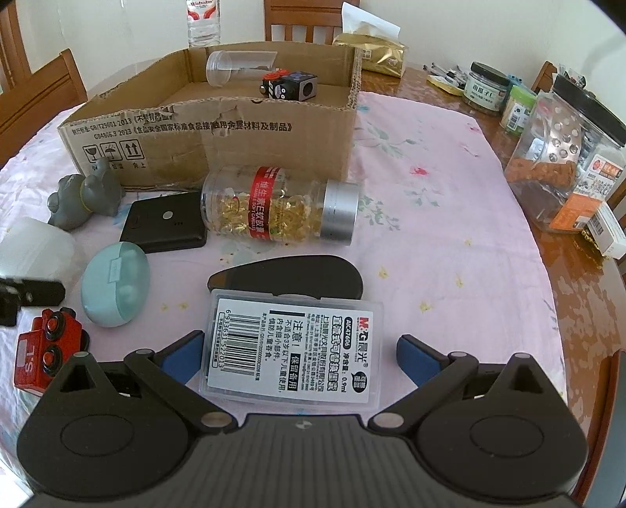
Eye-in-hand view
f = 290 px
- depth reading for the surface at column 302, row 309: 13.8 centimeters
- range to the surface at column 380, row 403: 13.3 centimeters
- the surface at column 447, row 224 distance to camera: 20.4 centimeters
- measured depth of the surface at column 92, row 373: 6.4 centimeters
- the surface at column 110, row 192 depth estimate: 19.2 centimeters
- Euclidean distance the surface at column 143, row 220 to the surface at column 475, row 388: 22.0 centimeters
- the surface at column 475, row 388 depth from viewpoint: 7.7 centimeters
